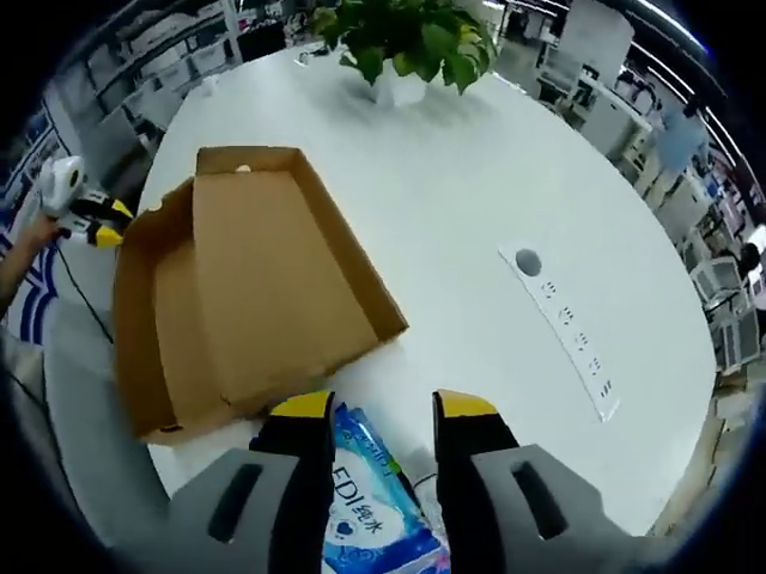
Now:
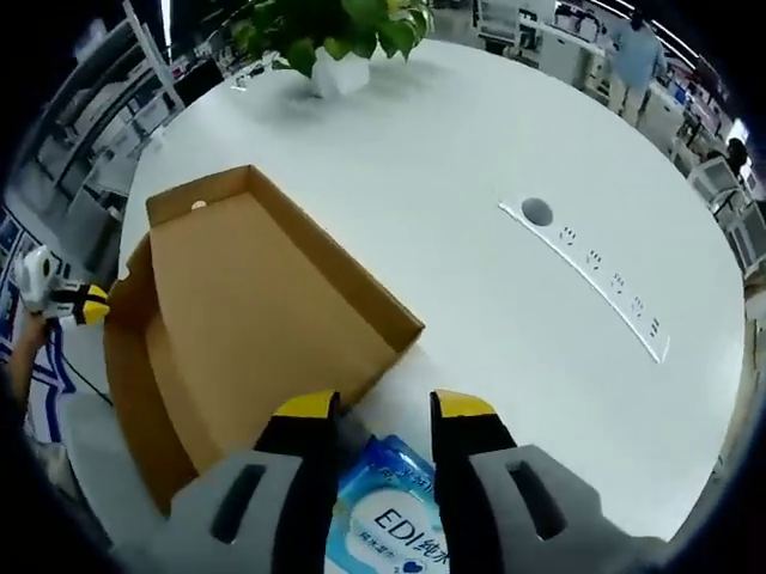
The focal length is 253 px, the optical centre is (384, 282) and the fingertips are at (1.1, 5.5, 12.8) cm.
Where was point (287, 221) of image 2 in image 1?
[319, 210]
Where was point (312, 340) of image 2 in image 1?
[317, 312]
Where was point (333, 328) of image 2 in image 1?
[335, 307]
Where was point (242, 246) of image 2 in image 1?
[276, 219]
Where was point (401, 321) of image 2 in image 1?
[391, 317]
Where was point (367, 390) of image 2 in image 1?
[345, 364]
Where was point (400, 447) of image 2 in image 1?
[361, 419]
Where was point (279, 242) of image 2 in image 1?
[308, 224]
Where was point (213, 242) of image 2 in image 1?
[252, 207]
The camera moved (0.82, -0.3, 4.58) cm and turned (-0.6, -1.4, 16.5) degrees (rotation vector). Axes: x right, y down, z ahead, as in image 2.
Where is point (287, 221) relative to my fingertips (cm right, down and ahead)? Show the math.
In image 1: (319, 210)
Lens distortion: too large to triangulate
Depth by eye: about 24.0 cm
Right of the camera: about -9.9 cm
Down from the camera: about -6.3 cm
From the fingertips = (right, down, depth) - fingertips = (-9.9, -6.3, 24.0) - (1.1, 5.5, 12.8) = (-11.0, -11.8, 11.2) cm
Between the fingers? no
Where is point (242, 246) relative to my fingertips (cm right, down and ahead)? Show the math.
In image 1: (276, 219)
Lens distortion: too large to triangulate
Depth by eye: about 22.6 cm
Right of the camera: about -14.4 cm
Down from the camera: about -3.7 cm
From the fingertips = (right, down, depth) - fingertips = (-14.4, -3.7, 22.6) - (1.1, 5.5, 12.8) = (-15.5, -9.2, 9.8) cm
Between the fingers? no
